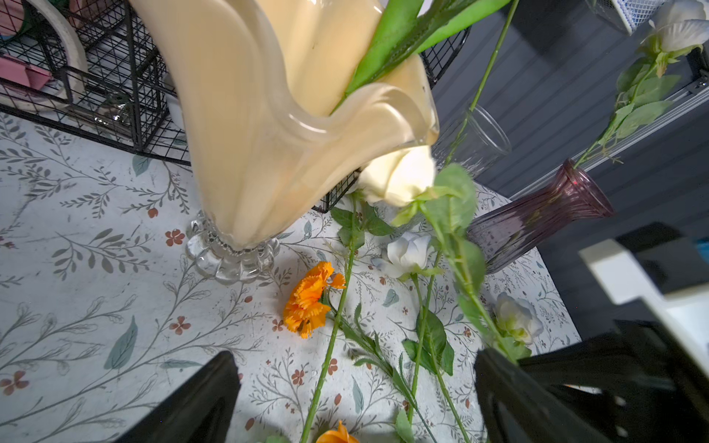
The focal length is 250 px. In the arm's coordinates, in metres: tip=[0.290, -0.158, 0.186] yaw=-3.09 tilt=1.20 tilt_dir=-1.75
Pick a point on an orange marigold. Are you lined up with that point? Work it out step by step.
Orange marigold: at (310, 297)
Going straight down, the gripper lands at: (253, 401)
Error right in the image: about 0.027 m
Error up in the image: about 0.078 m
Image right, in the arm's axes = (cos(yaw), sin(yaw)) = (cos(-3.09), sin(-3.09)) = (-0.999, -0.052)
Image up, in the arm's axes = (-sin(yaw), cos(yaw)) = (0.052, -0.999)
Move = error right * image right + error up * image up = 0.027 * (-0.999, -0.052) + 0.078 * (0.052, -0.999) = (-0.023, -0.079) m
Target = tip + move = (0.290, -0.158) + (-0.023, -0.079) = (0.267, -0.237) m
Distance to move = sqrt((-0.023)^2 + (-0.079)^2) = 0.082 m
Lined up (within 0.02 m)? 0.082 >= 0.02, so no
